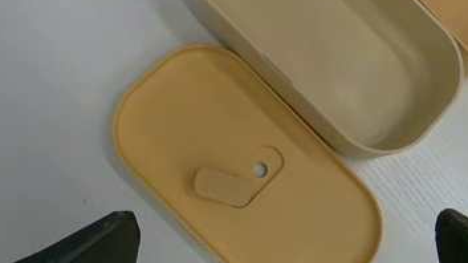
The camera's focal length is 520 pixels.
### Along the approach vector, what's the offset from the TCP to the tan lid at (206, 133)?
~143 mm.

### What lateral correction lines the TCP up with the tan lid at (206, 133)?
Left by 48 mm.

